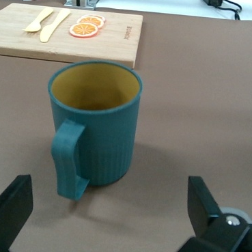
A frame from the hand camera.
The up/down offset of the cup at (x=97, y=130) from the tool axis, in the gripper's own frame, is 2.7 centimeters up.
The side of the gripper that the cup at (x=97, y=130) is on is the left.
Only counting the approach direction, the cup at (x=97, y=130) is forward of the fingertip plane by 4.9 centimeters.
